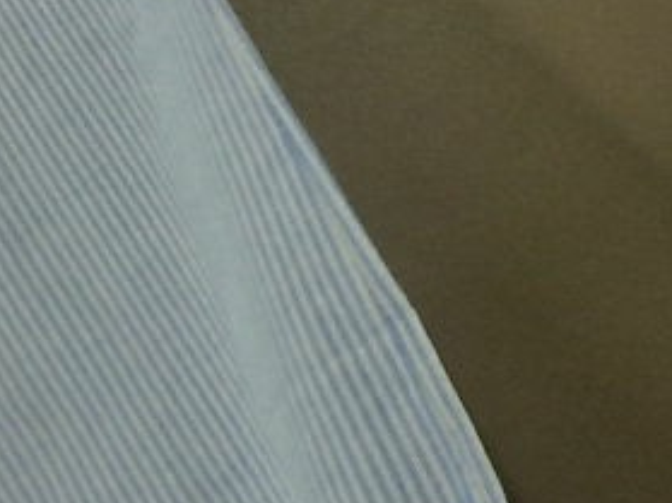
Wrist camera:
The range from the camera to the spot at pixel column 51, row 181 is 9.6 in.
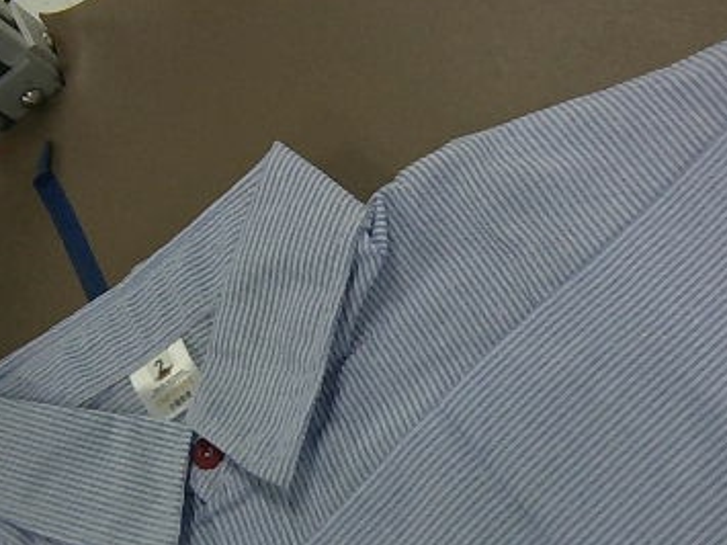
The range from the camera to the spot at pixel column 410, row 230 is 13.0 in.
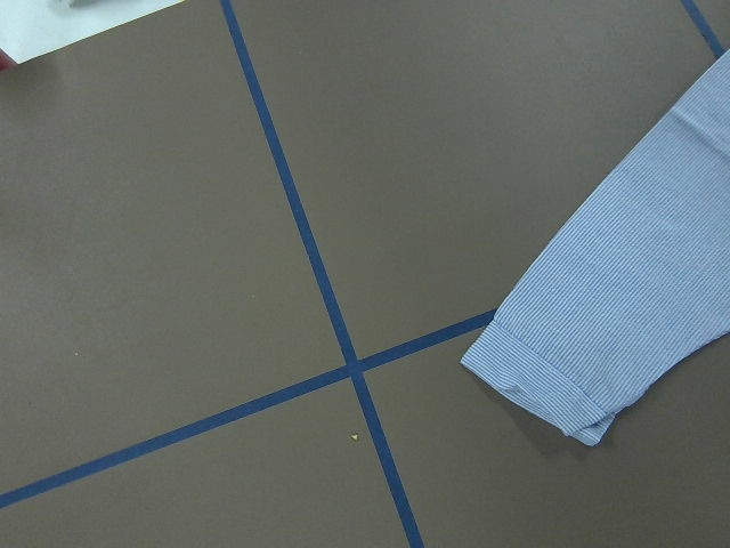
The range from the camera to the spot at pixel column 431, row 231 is 17.8 in.
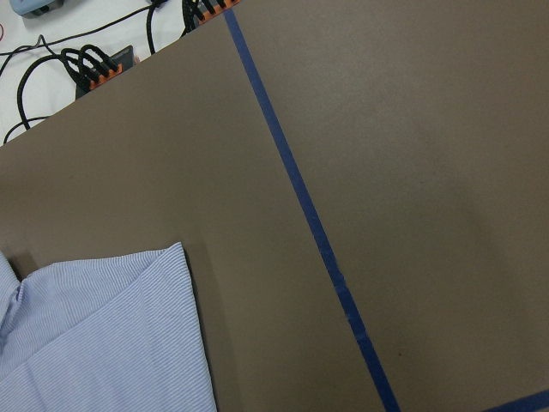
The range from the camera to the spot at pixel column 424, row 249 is 11.8 in.
